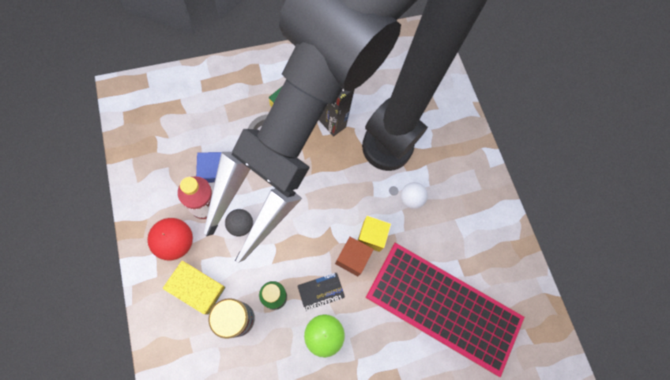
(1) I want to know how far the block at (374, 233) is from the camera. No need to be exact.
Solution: 85 cm.
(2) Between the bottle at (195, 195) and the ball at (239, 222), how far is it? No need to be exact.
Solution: 10 cm.
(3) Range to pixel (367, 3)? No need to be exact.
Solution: 40 cm.
